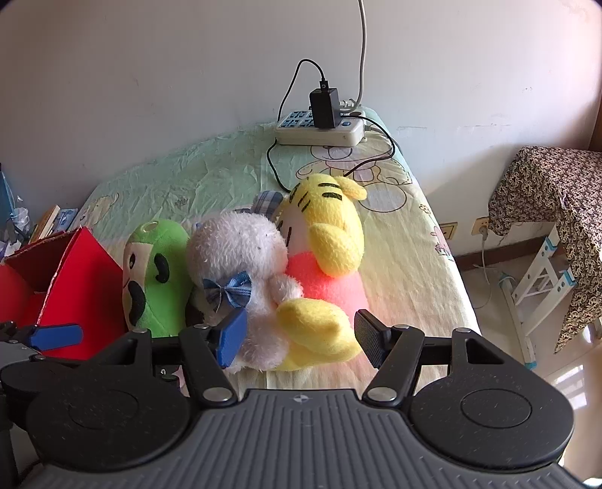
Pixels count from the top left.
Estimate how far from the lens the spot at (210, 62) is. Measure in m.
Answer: about 0.480 m
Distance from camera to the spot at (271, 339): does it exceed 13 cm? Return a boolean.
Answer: true
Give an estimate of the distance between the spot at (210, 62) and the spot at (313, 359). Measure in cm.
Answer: about 58.6 cm
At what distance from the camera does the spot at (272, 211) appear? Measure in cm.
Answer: about 25.6 cm
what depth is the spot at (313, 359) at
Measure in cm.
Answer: about 19.1 cm
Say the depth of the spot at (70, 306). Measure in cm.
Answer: about 21.5 cm
